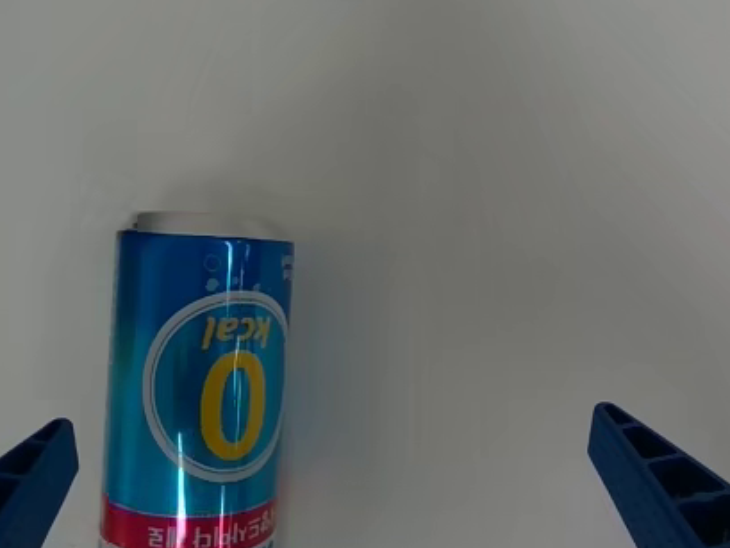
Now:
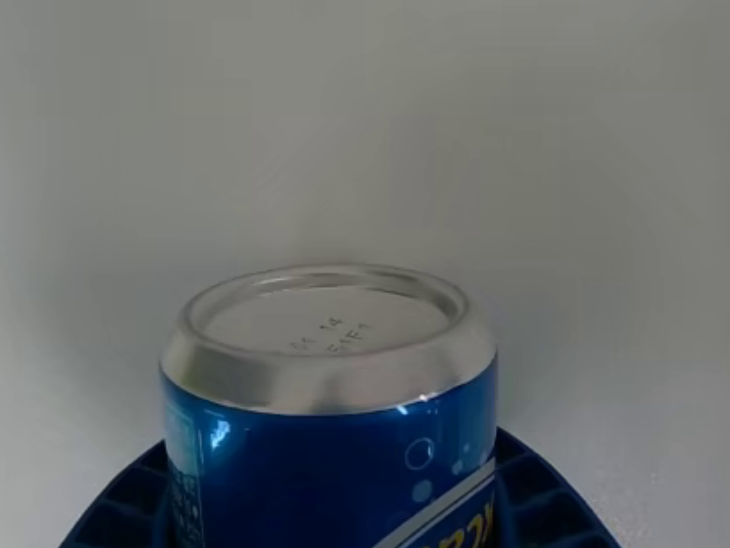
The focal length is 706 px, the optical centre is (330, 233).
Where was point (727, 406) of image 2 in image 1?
[475, 296]
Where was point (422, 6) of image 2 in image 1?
[273, 85]
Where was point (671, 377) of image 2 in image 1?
[438, 281]
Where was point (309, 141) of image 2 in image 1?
[221, 164]
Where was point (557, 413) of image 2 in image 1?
[375, 312]
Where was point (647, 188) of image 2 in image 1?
[404, 168]
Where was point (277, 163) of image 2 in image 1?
[205, 178]
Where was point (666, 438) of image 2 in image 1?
[443, 322]
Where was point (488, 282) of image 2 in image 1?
[324, 234]
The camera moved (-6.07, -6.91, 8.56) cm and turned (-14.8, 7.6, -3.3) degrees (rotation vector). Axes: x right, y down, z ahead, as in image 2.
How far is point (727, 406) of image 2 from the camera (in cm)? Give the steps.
In image 1: (475, 296)
Lens distortion: small
Corrected for the turn = (475, 296) rotated by (14.8, -7.6, 3.3) degrees = (381, 118)
Parallax in x = 381 - 727 = -346 px
Pixels from centre = 381 - 330 = 51 px
Depth = (focal length * move right - pixels from centre * move ahead) / parallax = (706 * (-6.07) - 51 * 8.56) / (-346) = (-4285.42 - 436.56) / (-346) = -4721.98 / (-346) = 13.6 cm
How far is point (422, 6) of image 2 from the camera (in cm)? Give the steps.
In image 1: (273, 85)
Lens distortion: small
Corrected for the turn = (273, 85) rotated by (14.8, -7.6, 3.3) degrees = (182, -133)
Parallax in x = 182 - 422 = -240 px
Pixels from centre = 182 - 330 = -148 px
Depth = (focal length * move right - pixels from centre * move ahead) / parallax = (706 * (-6.07) - (-148) * 8.56) / (-240) = (-4285.42 - (-1266.88)) / (-240) = -3018.54 / (-240) = 12.6 cm
